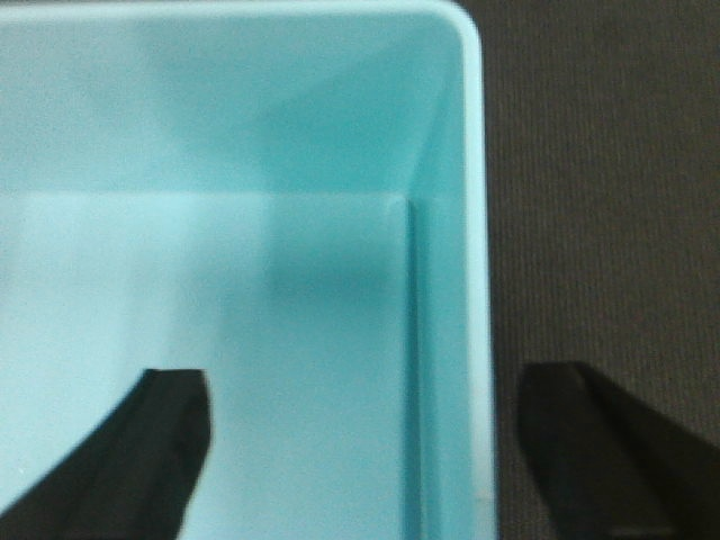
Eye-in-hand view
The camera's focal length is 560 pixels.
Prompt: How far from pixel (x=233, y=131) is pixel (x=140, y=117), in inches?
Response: 1.2

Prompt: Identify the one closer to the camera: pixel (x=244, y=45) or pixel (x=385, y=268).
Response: pixel (x=244, y=45)

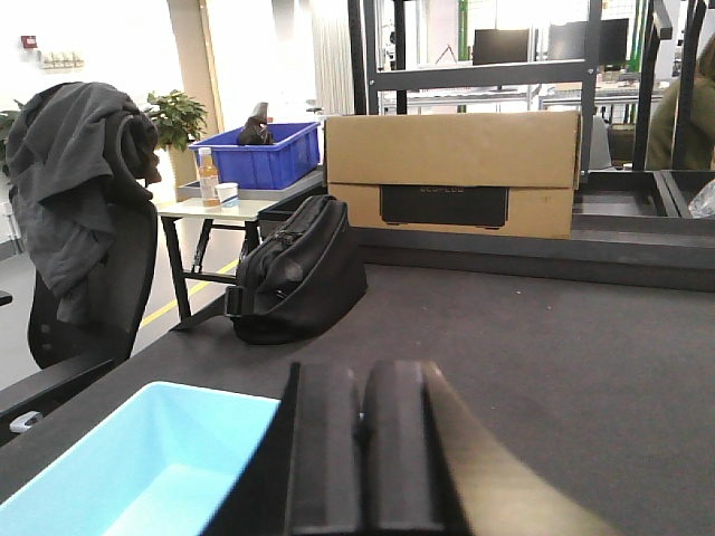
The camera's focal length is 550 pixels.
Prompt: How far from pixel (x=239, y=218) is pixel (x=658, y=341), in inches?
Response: 48.2

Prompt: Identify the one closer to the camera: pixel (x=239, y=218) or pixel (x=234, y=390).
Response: pixel (x=234, y=390)

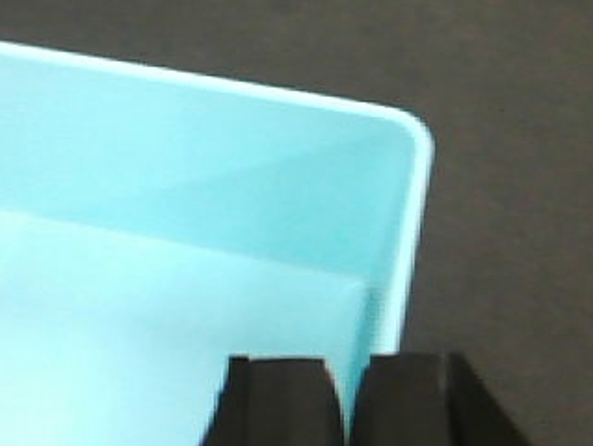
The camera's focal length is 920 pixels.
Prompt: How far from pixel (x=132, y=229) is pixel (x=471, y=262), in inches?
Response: 5.4

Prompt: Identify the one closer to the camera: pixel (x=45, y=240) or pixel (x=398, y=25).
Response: pixel (x=45, y=240)

